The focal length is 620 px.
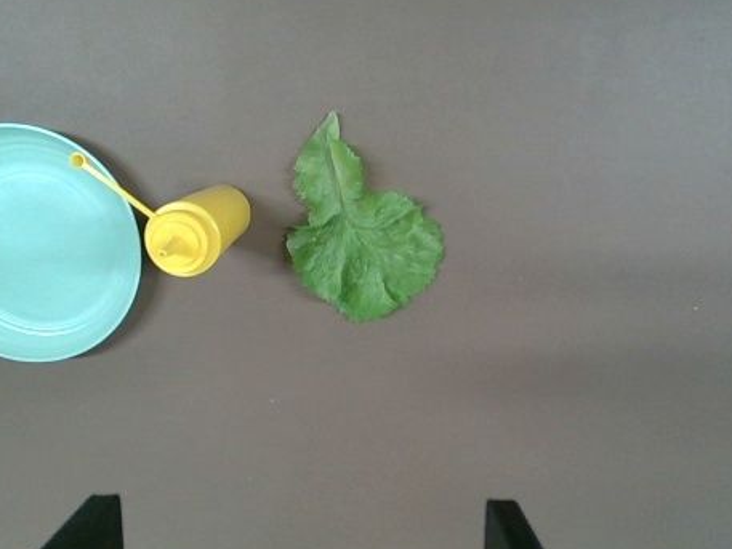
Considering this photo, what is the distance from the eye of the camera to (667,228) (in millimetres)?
524

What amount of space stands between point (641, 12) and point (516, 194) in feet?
0.550

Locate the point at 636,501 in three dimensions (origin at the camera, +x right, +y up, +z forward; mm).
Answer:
(253, -213, 577)

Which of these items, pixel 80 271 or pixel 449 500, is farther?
pixel 449 500

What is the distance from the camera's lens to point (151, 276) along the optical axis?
1.740ft

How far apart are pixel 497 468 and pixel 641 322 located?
7.20 inches

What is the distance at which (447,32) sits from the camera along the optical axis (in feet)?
1.611

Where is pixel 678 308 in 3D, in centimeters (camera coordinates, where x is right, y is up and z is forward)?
(26.9, -2.9, 53.9)

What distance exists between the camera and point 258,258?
0.528 meters

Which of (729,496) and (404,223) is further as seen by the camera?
(729,496)

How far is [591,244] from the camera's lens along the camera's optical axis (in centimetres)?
52.7

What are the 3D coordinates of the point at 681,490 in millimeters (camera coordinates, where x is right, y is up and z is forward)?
(293, -201, 575)

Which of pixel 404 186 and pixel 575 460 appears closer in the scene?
pixel 404 186

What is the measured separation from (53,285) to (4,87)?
167 mm

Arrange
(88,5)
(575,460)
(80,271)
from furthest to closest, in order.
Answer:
(575,460) → (80,271) → (88,5)

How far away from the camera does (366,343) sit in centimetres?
54.4

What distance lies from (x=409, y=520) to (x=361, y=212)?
29.7 centimetres

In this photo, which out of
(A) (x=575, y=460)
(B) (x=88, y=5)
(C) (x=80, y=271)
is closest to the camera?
(B) (x=88, y=5)

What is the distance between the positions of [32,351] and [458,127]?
40.7 cm

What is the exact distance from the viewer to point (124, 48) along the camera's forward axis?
491 millimetres

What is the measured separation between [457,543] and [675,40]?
1.563 ft

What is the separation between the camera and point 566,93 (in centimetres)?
50.1

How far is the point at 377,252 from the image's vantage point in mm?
517
